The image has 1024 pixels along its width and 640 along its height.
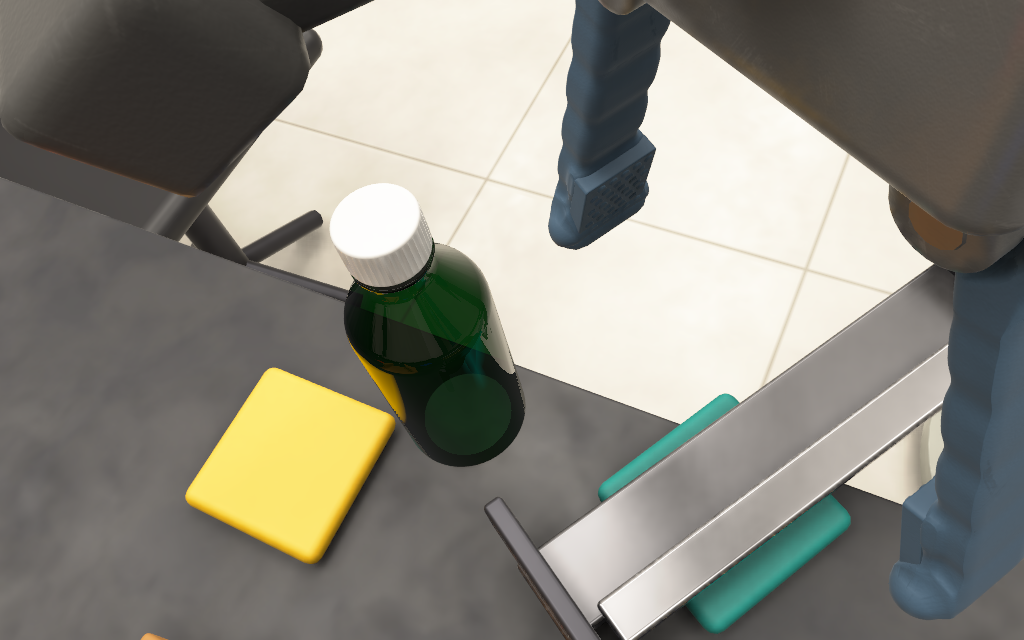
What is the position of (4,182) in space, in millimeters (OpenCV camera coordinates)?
(-293, -79, 489)

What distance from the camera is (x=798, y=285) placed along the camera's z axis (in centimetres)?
138.4

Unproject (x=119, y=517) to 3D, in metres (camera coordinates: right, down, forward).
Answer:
(-0.171, 0.086, 0.369)

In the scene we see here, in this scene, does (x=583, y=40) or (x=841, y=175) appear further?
(x=841, y=175)

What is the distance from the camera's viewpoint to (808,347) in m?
1.326

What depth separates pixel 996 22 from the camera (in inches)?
3.15

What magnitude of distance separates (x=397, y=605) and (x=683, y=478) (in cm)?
12.2

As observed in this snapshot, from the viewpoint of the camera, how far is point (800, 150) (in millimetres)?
1522

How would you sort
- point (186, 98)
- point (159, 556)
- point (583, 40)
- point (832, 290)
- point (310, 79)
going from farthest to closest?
1. point (310, 79)
2. point (832, 290)
3. point (159, 556)
4. point (583, 40)
5. point (186, 98)

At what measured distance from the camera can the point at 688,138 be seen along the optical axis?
1.576m

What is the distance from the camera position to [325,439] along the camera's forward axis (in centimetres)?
36.1

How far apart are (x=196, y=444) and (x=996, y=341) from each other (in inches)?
13.28

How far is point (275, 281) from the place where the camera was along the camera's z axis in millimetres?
421

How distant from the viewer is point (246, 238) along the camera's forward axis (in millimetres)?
1619

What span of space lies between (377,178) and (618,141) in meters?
1.462

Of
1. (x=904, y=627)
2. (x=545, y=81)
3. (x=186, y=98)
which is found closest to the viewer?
(x=186, y=98)

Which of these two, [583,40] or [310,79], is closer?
[583,40]

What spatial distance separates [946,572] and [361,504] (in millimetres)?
233

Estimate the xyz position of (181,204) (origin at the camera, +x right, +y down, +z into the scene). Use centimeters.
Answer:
(-38.4, -13.4, 98.3)

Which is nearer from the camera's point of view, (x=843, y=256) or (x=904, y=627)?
(x=904, y=627)

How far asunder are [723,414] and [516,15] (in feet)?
5.370

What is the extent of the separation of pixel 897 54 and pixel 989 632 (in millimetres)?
274

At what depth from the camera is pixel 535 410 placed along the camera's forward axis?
0.364 m
